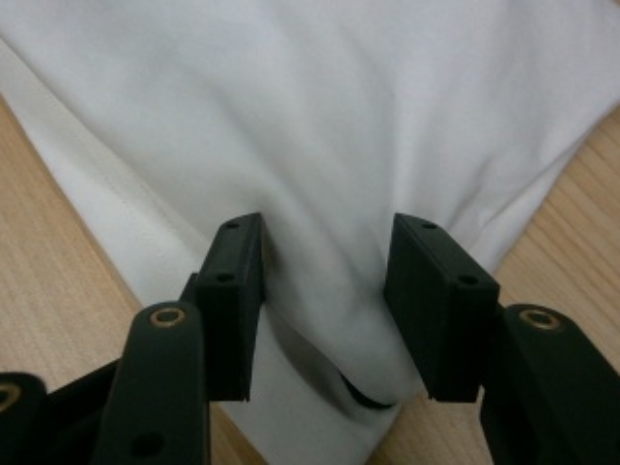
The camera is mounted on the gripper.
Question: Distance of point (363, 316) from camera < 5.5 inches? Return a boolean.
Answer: true

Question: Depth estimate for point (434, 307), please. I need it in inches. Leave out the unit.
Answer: 3.0

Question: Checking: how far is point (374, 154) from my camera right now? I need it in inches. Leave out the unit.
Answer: 4.6

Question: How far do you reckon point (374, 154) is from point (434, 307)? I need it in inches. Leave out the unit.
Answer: 2.1

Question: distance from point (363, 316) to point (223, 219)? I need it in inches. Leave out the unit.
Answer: 1.5

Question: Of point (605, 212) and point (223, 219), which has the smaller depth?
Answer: point (223, 219)

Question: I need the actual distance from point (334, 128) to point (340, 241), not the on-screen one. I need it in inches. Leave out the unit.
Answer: 1.3

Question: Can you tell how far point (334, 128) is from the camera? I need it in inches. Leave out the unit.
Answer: 4.7

